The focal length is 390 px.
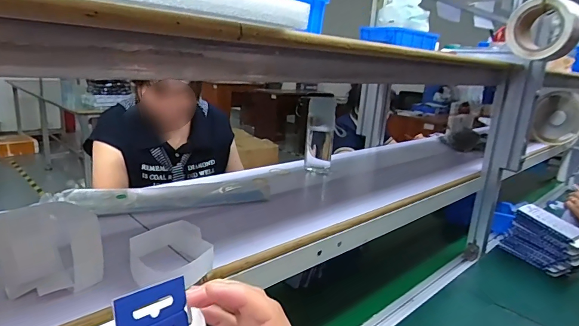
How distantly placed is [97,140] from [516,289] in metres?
1.108

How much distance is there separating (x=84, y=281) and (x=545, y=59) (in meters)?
0.965

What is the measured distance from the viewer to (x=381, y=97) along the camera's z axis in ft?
3.708

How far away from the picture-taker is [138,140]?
1087 mm

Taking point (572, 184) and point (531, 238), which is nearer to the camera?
point (531, 238)

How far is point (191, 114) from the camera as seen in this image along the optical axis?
116.5cm

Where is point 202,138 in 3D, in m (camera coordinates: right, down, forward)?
(-0.267, -0.076, 1.190)

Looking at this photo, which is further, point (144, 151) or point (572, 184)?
point (572, 184)

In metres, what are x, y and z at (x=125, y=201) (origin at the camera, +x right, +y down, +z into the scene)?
(-0.242, 0.057, 0.568)

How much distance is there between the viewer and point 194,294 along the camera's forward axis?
0.235 m

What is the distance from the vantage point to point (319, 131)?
2.728 ft

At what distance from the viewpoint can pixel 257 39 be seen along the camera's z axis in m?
0.346

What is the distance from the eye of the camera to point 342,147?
1.745 meters

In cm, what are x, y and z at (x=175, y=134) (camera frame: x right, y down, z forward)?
(-33.2, -8.2, 112.3)

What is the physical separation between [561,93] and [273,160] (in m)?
1.826

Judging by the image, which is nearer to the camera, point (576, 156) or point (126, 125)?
point (126, 125)

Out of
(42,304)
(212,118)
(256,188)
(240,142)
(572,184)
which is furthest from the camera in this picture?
(240,142)

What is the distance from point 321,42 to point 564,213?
1138 mm

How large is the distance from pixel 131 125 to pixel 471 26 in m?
1.490

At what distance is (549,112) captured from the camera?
1.385 meters

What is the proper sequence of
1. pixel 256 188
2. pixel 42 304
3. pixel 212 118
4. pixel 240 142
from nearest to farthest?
pixel 42 304, pixel 256 188, pixel 212 118, pixel 240 142

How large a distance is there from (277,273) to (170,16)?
24.81 inches

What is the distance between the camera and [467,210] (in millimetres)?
1002
